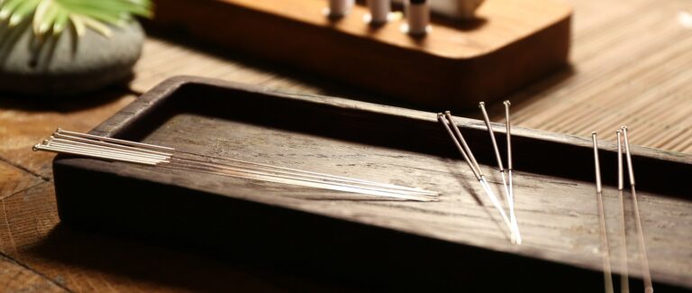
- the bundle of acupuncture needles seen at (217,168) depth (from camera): 0.216 metres
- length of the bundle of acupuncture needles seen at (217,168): 0.070 metres
